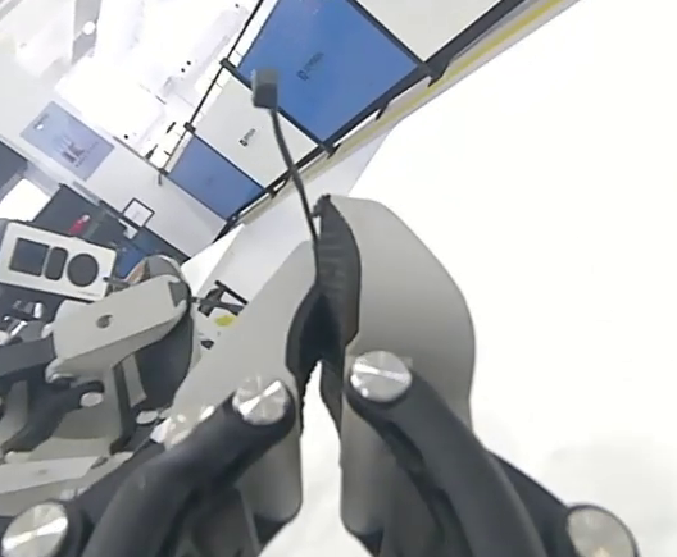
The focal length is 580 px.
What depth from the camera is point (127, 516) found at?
0.073m

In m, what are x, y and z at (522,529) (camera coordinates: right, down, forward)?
(0.022, 0.029, 0.068)

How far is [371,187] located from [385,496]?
23.16 inches

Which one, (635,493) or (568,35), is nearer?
(635,493)

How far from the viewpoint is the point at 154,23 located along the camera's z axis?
17.423 ft

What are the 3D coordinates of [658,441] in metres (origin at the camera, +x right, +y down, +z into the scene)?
(0.111, 0.055, 0.197)

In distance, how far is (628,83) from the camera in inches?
13.50

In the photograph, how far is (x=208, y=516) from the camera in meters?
0.081

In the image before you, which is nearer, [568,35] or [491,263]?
[491,263]

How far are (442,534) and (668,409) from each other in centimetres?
16.3

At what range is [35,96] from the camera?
11.657ft

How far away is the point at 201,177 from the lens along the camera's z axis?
3996 mm

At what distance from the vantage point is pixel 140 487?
0.253ft

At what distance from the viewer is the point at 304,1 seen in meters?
2.657

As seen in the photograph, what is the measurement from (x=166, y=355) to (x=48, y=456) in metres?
0.057

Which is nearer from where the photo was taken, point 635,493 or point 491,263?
point 635,493

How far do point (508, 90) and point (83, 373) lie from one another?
42.7 cm

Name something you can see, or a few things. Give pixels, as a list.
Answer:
- thin black plastic zip tie (287, 151)
